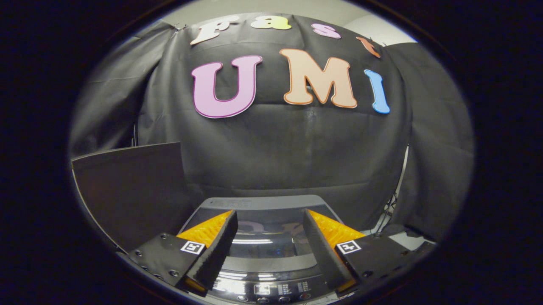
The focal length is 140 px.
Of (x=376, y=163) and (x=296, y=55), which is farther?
(x=376, y=163)

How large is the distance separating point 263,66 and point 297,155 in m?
0.406

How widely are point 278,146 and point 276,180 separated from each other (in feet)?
0.481

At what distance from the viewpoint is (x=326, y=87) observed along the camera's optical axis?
16.92 inches

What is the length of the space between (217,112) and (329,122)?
0.411 meters

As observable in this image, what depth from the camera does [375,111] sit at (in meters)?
0.479

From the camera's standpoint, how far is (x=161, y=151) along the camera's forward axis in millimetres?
230

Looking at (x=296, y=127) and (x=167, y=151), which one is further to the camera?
(x=296, y=127)

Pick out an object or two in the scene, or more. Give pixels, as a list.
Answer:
- washing machine (267, 270)

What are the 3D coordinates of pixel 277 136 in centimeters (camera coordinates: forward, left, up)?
(47.8, -1.0, 8.7)

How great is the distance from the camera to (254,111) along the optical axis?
45.0 cm

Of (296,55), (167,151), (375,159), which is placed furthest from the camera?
(375,159)

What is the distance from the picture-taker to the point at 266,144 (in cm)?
48.3

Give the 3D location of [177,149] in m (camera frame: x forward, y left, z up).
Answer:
(0.284, 0.241, 0.026)

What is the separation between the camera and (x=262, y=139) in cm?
47.8

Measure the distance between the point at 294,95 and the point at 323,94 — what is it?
111mm

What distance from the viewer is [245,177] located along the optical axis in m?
0.508

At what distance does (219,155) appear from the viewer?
48.4 cm
